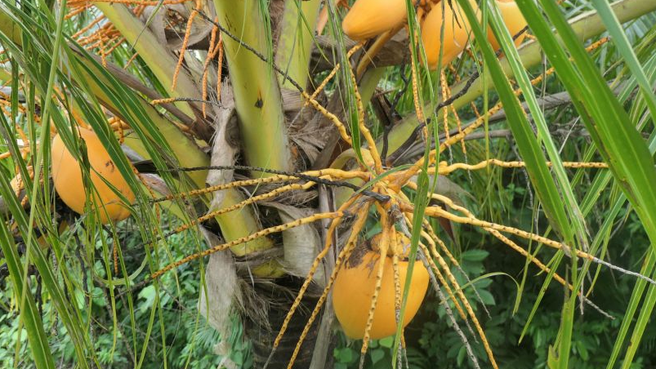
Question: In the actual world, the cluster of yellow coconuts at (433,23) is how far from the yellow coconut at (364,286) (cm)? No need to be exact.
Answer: Roughly 51cm.

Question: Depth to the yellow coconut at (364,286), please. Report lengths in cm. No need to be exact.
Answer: Roughly 138cm.

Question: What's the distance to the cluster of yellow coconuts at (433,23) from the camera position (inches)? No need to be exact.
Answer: Roughly 61in.

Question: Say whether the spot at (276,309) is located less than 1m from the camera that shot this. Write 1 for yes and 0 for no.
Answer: 0

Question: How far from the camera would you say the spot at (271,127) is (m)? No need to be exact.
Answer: Roughly 1.60m.

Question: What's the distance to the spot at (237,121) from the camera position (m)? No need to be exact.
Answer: Roughly 1.61m.

